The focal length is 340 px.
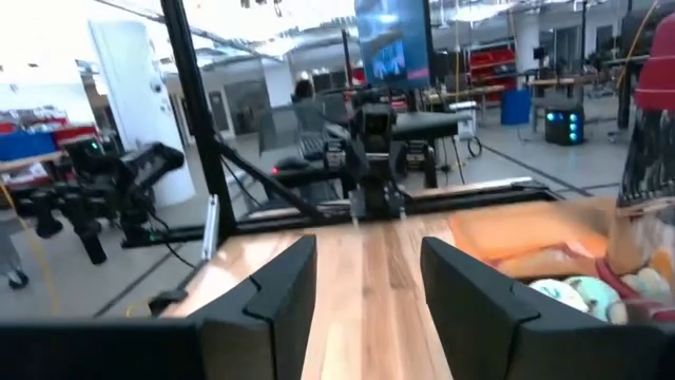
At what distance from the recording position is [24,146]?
310.8 centimetres

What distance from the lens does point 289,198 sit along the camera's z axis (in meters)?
0.794

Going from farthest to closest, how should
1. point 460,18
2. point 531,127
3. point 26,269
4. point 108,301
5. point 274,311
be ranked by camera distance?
point 531,127 > point 460,18 > point 26,269 > point 108,301 > point 274,311

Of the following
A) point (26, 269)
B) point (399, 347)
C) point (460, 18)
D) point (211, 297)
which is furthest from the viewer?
point (460, 18)

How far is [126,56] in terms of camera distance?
4205 mm

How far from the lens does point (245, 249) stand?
745mm

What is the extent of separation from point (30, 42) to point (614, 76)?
817.6 cm

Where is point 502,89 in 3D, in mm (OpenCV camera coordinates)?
(2804, -1756, 5818)

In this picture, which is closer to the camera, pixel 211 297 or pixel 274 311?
pixel 274 311

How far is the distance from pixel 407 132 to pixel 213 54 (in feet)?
16.220

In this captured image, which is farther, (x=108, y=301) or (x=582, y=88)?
(x=582, y=88)

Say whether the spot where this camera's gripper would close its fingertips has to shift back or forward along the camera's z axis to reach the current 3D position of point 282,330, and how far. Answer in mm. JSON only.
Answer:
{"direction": "back", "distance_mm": 41}

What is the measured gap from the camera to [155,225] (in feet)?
2.929

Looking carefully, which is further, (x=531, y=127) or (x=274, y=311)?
(x=531, y=127)

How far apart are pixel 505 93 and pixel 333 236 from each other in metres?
6.167

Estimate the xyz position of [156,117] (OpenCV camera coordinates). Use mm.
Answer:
(-2428, -991, 4541)

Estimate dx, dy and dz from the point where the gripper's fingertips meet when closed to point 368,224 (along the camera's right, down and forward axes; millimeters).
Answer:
(57, 55, 666)

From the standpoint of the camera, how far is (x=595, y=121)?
5.192 metres

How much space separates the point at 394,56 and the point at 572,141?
4.860 metres

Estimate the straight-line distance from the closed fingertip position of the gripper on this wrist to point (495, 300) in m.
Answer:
0.048

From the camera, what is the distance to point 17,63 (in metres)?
4.296

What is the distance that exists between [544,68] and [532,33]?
1.936ft

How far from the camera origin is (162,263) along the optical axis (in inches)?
119.49

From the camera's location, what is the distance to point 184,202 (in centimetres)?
495.2

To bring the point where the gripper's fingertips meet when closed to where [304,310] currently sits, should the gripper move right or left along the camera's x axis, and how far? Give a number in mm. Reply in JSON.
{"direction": "left", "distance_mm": 19}

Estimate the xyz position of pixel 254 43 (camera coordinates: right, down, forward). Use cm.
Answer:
(-129.3, -228.3, 525.6)

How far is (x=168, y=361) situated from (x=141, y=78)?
521.4 centimetres
